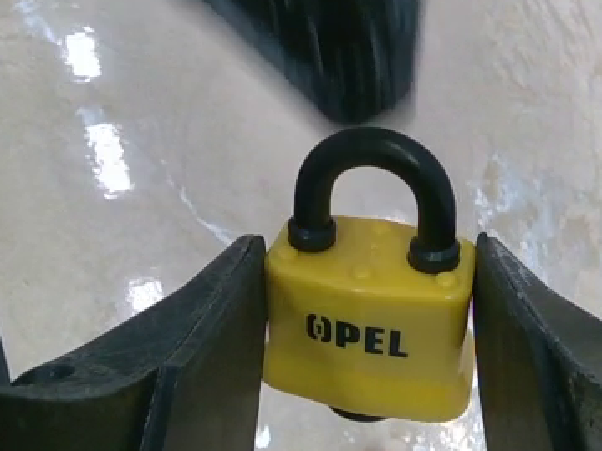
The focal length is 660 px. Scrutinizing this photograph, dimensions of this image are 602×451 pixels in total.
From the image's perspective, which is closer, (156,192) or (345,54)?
(345,54)

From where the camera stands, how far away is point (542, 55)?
0.346m

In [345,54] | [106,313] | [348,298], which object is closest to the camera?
[345,54]

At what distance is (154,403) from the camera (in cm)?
7.3

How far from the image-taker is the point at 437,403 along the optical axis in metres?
0.137

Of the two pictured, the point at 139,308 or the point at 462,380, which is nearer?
the point at 462,380

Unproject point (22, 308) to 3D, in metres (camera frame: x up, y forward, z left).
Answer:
(-0.040, 0.346, 0.136)

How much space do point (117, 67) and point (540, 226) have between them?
23.8 centimetres

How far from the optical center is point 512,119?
344 mm

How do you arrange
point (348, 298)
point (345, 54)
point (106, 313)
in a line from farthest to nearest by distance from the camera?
point (106, 313) > point (348, 298) > point (345, 54)

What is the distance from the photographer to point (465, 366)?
0.136m

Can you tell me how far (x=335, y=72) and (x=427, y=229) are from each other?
0.053m

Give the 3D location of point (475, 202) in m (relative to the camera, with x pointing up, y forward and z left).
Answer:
(0.012, 0.343, -0.093)

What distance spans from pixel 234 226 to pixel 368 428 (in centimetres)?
12.3

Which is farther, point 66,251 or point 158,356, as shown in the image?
point 66,251

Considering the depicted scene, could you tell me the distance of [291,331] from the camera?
0.137 meters

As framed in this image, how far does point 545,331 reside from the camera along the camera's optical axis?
88 millimetres

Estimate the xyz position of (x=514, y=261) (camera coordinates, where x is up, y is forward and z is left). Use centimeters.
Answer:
(-0.7, 12.1, -4.0)

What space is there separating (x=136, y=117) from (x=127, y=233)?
5.9 cm

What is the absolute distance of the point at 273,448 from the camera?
340 millimetres

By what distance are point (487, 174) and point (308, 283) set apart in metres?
0.237

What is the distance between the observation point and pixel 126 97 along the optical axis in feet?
1.144

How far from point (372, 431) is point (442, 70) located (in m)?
0.192
